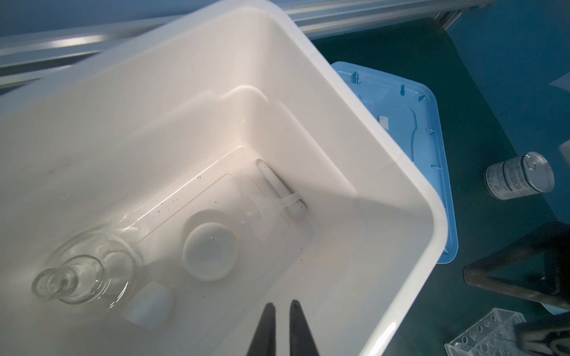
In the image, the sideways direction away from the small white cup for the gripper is right.
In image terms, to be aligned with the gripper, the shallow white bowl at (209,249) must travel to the right.
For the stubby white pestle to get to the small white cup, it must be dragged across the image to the left.
